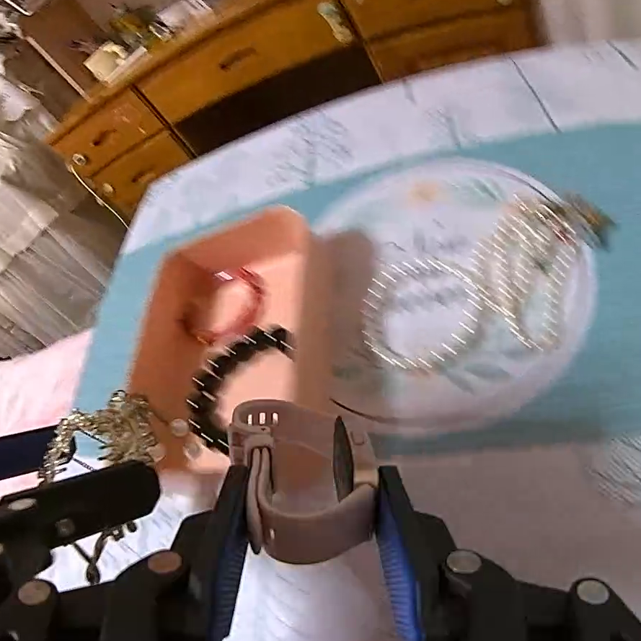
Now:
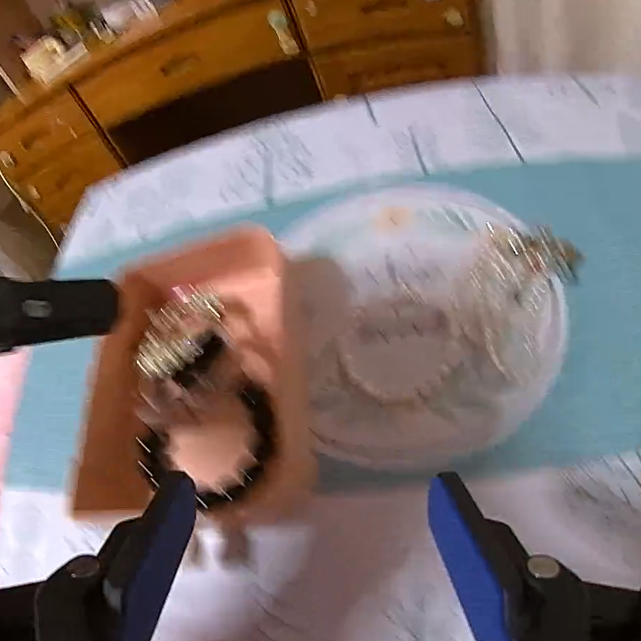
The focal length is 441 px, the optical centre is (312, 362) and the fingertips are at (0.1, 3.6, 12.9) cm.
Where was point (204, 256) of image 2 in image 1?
[237, 237]
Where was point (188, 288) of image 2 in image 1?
[226, 267]
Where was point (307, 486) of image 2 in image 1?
[322, 454]
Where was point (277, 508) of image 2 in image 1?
[287, 476]
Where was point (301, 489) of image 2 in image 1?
[314, 458]
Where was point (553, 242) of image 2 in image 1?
[583, 209]
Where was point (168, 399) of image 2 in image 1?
[203, 371]
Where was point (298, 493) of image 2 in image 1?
[311, 461]
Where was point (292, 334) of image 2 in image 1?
[316, 307]
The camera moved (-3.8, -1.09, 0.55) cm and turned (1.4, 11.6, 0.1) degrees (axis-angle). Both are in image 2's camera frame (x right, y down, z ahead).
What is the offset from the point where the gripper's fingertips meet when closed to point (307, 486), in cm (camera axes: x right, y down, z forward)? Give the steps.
Match in image 1: (322, 454)
Lens distortion: small
Corrected for the turn = (322, 454) rotated by (-1.4, -11.6, -0.1) degrees = (232, 467)
Parallax in x = 232 − 307 = -75 px
Pixels from centre = 232 − 312 = -80 px
Depth = (focal length × move right − pixels from centre × move ahead) ÷ parallax = (441 × (-3.8) − (-80) × 0.55) ÷ (-75) = (-1675.8 − (-44)) ÷ (-75) = -1631.8 ÷ (-75) = 21.8 cm
Right of the camera ≈ -0.3 cm
Down from the camera ≈ 6.3 cm
From the fingertips = (right, down, depth) − fingertips = (-0.3, 6.3, 21.8) − (0.1, 3.6, 12.9) = (-0.4, 2.7, 8.9) cm
Between the fingers? no
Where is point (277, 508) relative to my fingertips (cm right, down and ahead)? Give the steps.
Match in image 1: (287, 476)
Lens distortion: small
Corrected for the turn = (287, 476) rotated by (-1.4, -11.6, -0.1) degrees = (195, 492)
Parallax in x = 195 − 277 = -82 px
Pixels from centre = 195 − 312 = -117 px
Depth = (focal length × move right − pixels from centre × move ahead) ÷ parallax = (441 × (-3.8) − (-117) × 0.55) ÷ (-82) = (-1675.8 − (-64.35)) ÷ (-82) = -1611.45 ÷ (-82) = 19.7 cm
Right of the camera ≈ -1.6 cm
Down from the camera ≈ 6.9 cm
From the fingertips = (right, down, depth) − fingertips = (-1.6, 6.9, 19.7) − (0.1, 3.6, 12.9) = (-1.7, 3.3, 6.8) cm
Between the fingers? no
